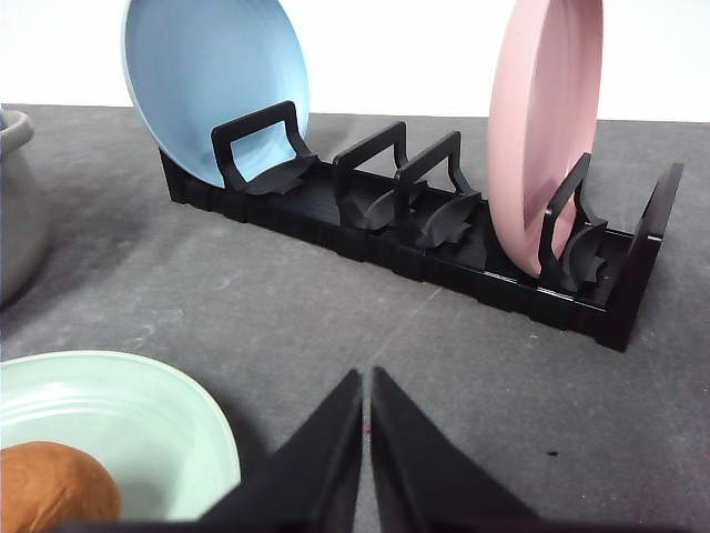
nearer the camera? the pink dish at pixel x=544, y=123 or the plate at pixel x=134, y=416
The plate.

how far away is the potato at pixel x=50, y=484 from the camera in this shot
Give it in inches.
I'd estimate 6.8 inches.

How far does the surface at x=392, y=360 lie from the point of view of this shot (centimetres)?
The surface at x=392, y=360 sits about 30.0 centimetres away.

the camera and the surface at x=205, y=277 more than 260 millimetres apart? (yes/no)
yes

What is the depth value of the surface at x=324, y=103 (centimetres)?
Around 71.1 centimetres.

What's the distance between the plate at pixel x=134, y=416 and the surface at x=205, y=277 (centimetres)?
It's about 13.5 centimetres.

